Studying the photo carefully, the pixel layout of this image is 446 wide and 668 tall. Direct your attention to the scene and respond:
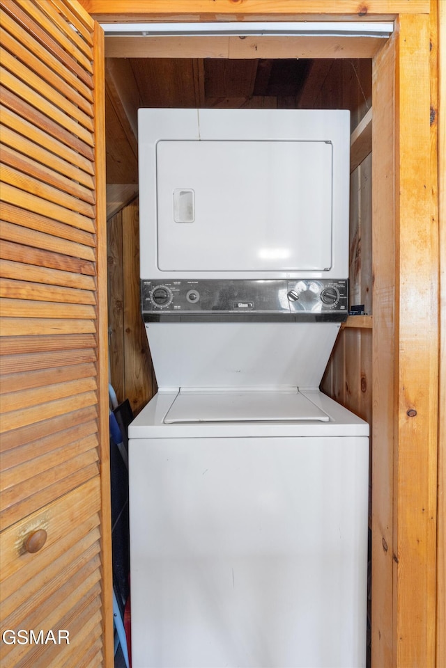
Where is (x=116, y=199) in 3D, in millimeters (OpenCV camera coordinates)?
(-606, -768, 1744)

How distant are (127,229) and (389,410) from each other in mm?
1648

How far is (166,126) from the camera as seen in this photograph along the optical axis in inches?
46.2

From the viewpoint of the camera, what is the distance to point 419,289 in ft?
2.87

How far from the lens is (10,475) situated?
64cm

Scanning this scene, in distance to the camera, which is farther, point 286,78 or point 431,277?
point 286,78

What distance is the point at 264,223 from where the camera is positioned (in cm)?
120

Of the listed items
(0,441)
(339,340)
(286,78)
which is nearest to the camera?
(0,441)

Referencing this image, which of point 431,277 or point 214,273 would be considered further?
point 214,273

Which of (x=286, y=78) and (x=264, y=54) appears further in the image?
(x=286, y=78)

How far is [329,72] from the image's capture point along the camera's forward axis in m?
1.53

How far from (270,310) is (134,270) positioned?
39.1 inches

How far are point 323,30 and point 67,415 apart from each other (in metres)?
1.29

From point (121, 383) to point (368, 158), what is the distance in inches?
67.6

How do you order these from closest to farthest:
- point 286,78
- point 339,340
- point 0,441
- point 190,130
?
point 0,441 < point 190,130 < point 339,340 < point 286,78

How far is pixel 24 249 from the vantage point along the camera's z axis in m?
0.67

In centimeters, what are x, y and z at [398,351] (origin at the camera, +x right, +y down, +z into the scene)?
(51, 5, 88)

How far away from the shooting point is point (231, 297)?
48.1 inches

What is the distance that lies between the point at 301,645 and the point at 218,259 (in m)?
1.35

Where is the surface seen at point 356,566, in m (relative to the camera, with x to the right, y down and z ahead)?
(0.43, 0.76, 1.00)

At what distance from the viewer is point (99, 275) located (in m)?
0.88

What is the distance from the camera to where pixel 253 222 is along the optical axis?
1195mm

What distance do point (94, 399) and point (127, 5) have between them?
1084 mm
